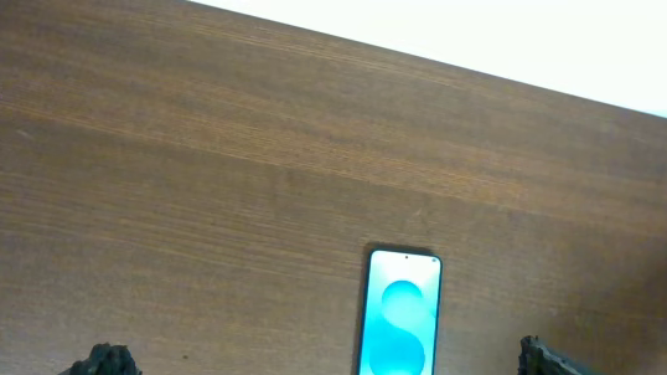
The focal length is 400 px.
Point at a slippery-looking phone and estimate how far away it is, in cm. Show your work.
Pixel: (402, 287)
Edge pixels: (362, 331), (435, 337)
Size in pixels = √((435 − 362)² + (337 − 331)²) = 73 px
True size ≈ 7.4 cm
Distance = focal length × true size ÷ size in pixels = 400 × 7.4 ÷ 73 = 40.5 cm
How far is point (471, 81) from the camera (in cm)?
45.1
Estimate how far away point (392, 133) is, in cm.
42.7
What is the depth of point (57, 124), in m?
0.37
